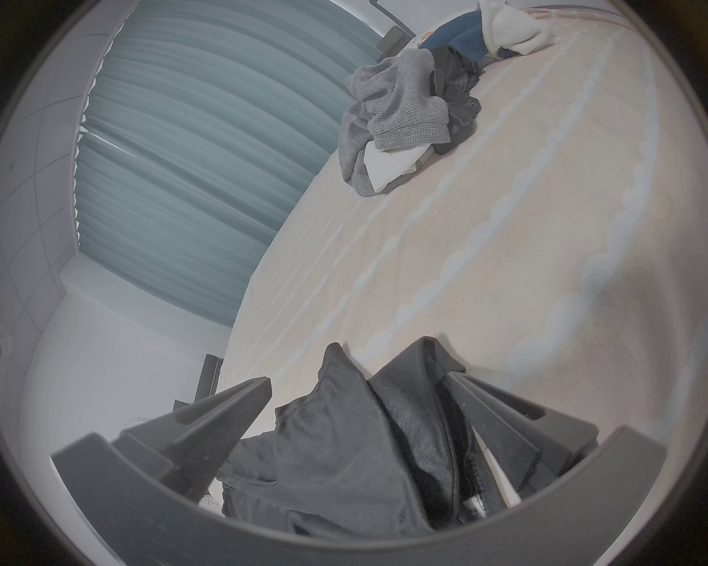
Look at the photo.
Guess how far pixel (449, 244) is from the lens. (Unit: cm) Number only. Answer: 14.2
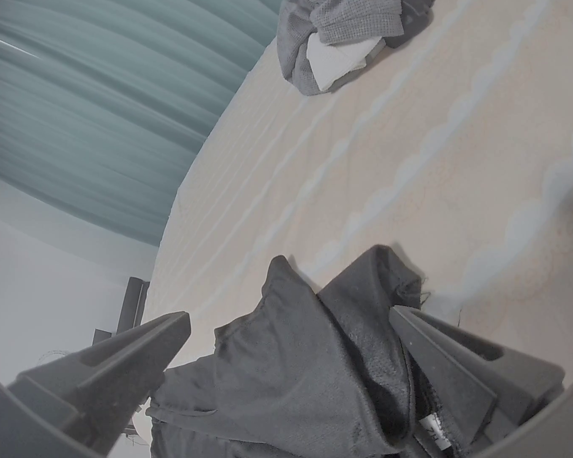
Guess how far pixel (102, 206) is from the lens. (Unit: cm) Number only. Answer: 178.5
